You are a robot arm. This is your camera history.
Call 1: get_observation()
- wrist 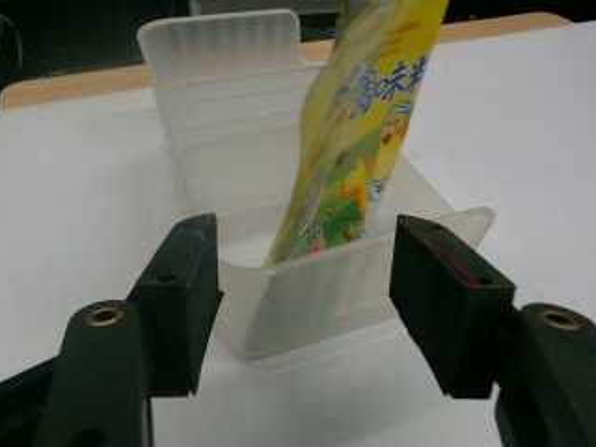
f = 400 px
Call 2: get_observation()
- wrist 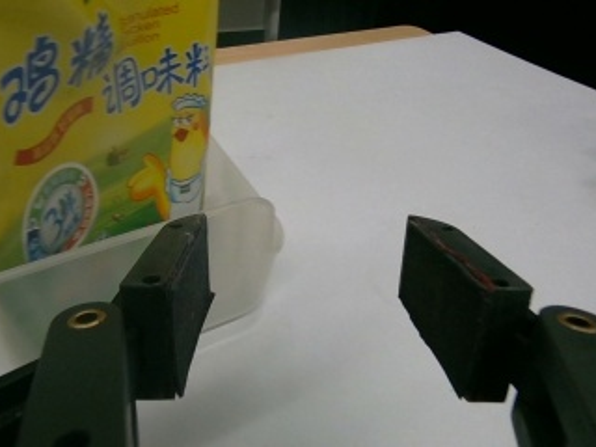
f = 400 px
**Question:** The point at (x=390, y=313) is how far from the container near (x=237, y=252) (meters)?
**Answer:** 0.111 m.

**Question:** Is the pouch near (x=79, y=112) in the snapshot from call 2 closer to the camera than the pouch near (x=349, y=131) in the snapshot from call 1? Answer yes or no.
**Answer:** Yes.

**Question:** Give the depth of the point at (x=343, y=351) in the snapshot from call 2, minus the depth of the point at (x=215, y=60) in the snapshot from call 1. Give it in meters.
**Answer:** -0.088 m.

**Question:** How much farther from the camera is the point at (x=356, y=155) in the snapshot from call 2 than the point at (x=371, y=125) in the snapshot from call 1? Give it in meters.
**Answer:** 0.160 m.

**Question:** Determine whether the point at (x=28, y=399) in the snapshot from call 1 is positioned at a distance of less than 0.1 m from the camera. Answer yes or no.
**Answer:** Yes.

